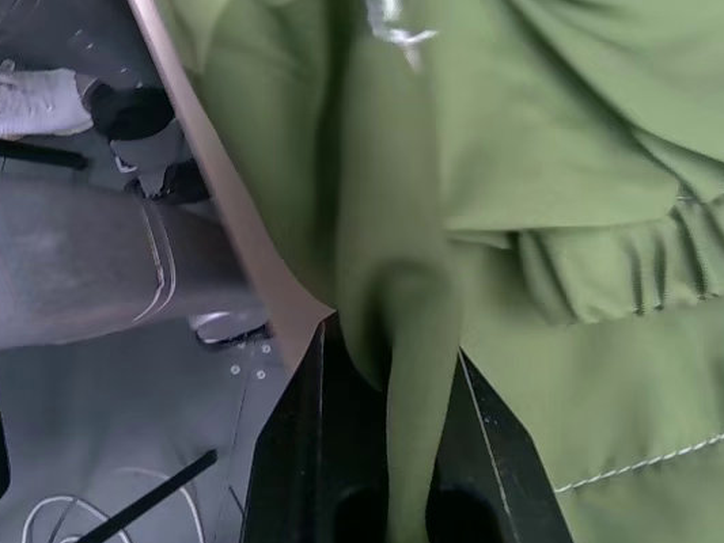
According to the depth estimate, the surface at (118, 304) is 31.8 centimeters from the camera.
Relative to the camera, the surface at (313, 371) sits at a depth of 6.8 centimeters.
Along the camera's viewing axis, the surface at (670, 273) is 10.9 centimeters out.
